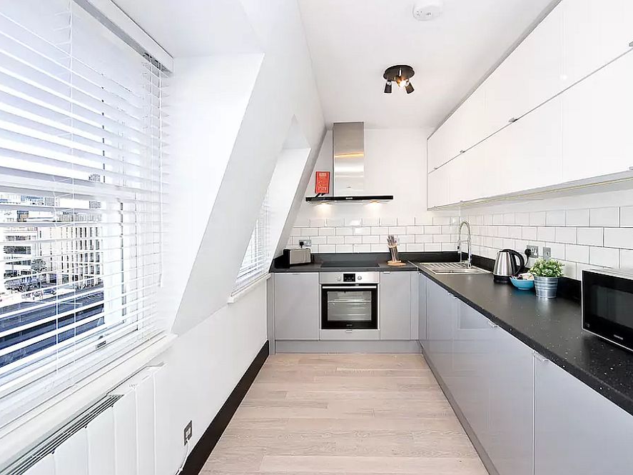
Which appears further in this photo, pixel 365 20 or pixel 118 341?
pixel 365 20

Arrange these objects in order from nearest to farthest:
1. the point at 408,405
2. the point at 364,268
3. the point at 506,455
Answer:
the point at 506,455, the point at 408,405, the point at 364,268

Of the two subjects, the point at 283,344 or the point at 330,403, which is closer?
the point at 330,403

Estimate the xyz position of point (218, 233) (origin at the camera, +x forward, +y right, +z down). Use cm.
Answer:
(189, -45, -2)

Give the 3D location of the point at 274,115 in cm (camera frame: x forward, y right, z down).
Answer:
(204, -21, -60)

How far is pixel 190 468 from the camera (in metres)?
2.10

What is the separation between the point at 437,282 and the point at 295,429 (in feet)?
4.91

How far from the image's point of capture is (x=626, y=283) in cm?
131

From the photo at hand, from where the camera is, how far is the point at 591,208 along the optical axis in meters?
2.18

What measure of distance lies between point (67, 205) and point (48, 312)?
0.32m

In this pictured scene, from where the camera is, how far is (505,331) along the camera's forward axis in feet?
6.01

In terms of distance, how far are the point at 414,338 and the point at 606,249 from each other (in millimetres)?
2306

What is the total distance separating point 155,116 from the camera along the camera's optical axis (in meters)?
1.64

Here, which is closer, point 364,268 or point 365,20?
point 365,20

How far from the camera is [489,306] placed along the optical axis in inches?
83.1

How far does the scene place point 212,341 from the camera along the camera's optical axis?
2.44 m

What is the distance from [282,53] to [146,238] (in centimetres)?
100

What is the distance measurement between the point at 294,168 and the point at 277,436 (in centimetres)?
223

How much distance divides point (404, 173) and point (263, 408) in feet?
9.60

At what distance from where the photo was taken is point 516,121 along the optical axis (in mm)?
2213

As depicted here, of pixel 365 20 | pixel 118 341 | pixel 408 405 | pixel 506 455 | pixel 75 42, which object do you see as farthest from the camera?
pixel 408 405

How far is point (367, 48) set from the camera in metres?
2.49

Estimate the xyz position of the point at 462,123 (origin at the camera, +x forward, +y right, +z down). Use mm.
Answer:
(3196, 1160, -904)
